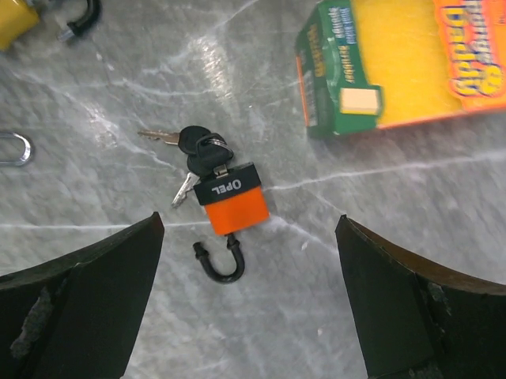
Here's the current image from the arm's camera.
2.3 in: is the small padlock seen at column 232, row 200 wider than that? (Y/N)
N
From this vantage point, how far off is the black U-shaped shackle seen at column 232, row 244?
Approximately 23.3 cm
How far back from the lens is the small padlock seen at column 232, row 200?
Approximately 21.7 cm
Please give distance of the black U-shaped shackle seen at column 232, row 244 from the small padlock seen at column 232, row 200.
Approximately 3.7 cm
